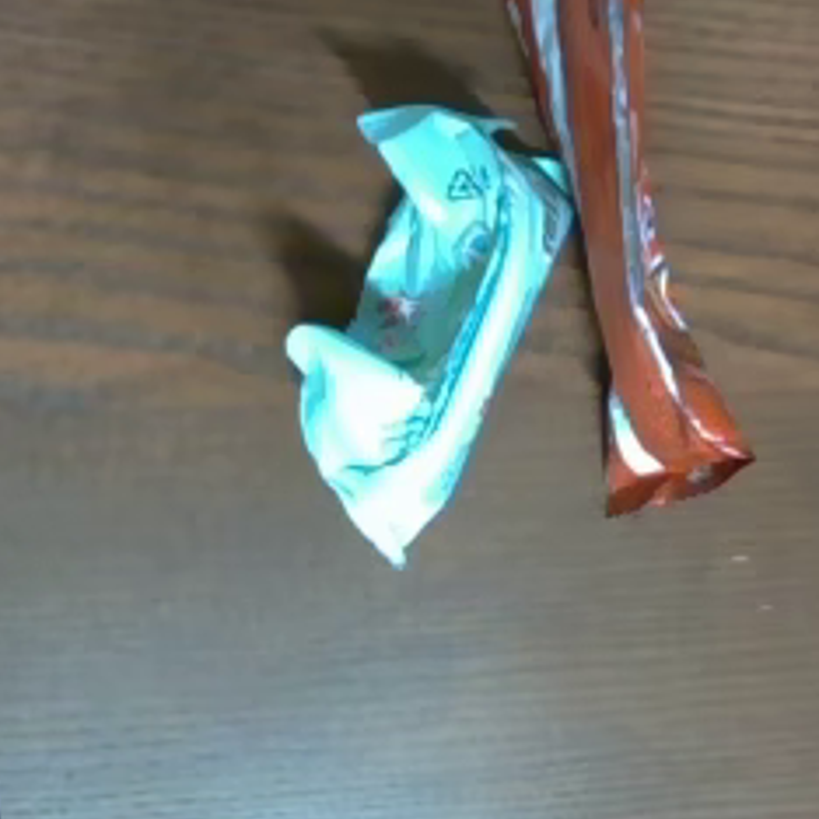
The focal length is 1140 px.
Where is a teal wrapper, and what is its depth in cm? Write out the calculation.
Position in the image: (404, 372)
Endpoints: (330, 482), (489, 120)
Size in the image = sqrt((489 - 330)^2 + (482 - 120)^2) = 395 px
Actual size ≈ 10.3 cm
Depth = focal length * actual size / size in the image = 1140 * 10.3 / 395 = 29.7 cm
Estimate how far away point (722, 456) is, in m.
0.332
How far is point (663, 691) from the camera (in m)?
0.352
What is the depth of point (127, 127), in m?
0.312
